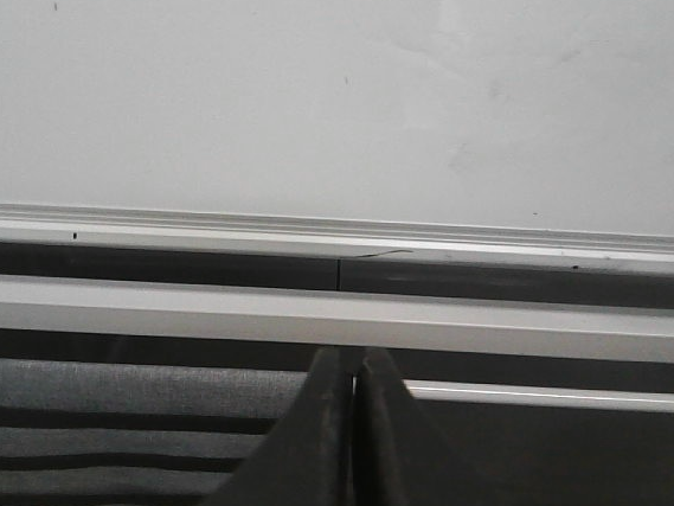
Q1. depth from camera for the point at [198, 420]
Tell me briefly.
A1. Roughly 34.0 cm from the viewpoint.

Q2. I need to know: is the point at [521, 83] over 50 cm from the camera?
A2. No.

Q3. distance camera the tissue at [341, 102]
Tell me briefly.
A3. I don't see the tissue anywhere in the frame.

